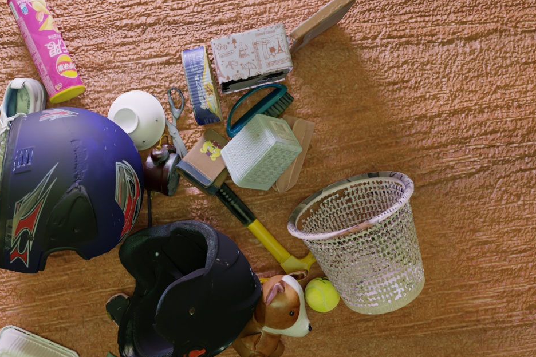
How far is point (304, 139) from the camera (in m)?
0.963
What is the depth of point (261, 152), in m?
0.901
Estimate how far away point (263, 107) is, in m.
0.969
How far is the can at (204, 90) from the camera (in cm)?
99.7
